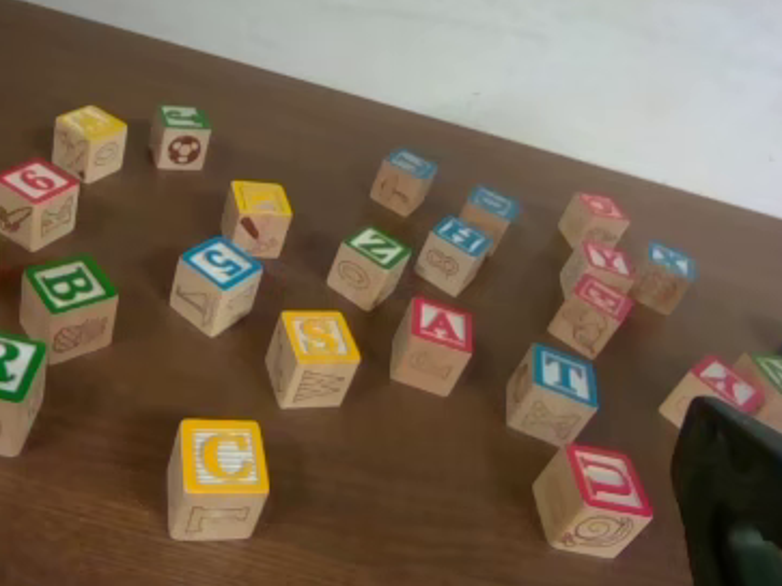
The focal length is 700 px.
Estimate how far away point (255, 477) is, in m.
0.241
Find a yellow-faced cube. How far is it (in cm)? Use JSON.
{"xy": [216, 466], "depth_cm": 24.0}
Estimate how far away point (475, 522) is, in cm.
28.5
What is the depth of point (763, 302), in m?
0.499
